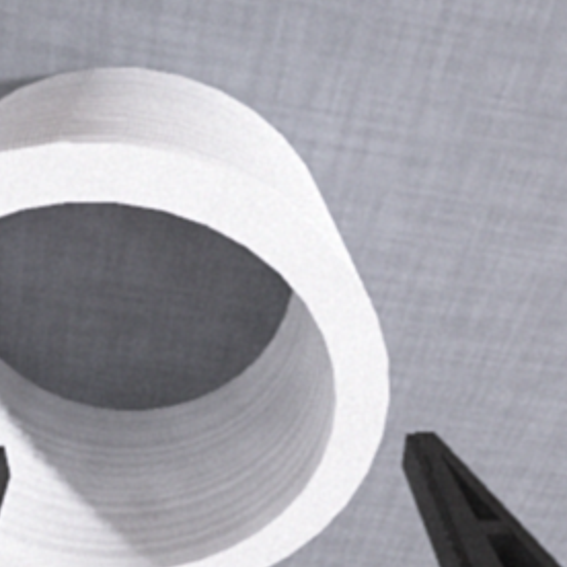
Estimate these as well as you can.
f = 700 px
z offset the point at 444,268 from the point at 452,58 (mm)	23
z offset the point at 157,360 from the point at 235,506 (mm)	28
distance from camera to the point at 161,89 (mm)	121
